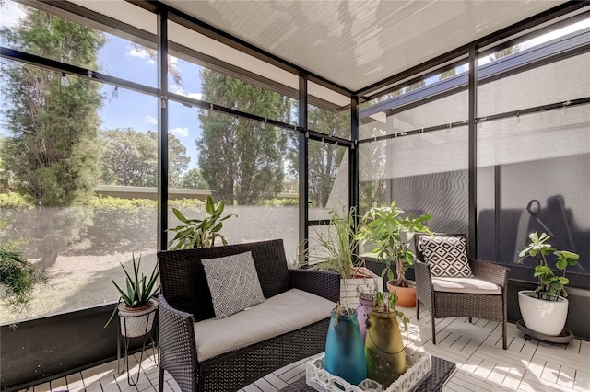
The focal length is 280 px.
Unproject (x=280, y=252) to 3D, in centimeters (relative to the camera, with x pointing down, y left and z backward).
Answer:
(53, 13, -259)

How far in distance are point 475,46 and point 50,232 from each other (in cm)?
449

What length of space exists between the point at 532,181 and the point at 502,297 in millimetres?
1296

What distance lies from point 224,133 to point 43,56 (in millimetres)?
1490

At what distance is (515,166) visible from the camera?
300 centimetres

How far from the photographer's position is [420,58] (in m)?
3.46

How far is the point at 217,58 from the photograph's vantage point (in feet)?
9.87

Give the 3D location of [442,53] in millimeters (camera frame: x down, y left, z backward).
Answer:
(-1729, -1797, -3379)

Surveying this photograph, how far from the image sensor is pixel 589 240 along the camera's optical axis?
8.47 feet

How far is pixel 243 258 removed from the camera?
7.29ft

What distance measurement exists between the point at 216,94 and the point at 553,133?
3465 millimetres

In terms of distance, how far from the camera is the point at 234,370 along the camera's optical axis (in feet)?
5.12

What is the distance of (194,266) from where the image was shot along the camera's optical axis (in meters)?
2.04

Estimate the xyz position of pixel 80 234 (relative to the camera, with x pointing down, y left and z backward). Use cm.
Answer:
(30, 169, -219)

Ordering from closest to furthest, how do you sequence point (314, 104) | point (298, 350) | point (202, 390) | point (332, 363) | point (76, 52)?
1. point (332, 363)
2. point (202, 390)
3. point (298, 350)
4. point (76, 52)
5. point (314, 104)

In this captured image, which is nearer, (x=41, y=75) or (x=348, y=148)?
(x=41, y=75)

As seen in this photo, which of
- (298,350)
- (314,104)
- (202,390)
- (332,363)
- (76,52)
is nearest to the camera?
(332,363)

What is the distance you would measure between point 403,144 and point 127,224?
3.46 m

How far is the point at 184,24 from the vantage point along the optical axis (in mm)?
2672

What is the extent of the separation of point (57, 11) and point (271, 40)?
6.01ft

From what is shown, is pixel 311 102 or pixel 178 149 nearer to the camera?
pixel 178 149

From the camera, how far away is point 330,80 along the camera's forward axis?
4023 millimetres

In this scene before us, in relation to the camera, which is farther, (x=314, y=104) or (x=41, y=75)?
(x=314, y=104)
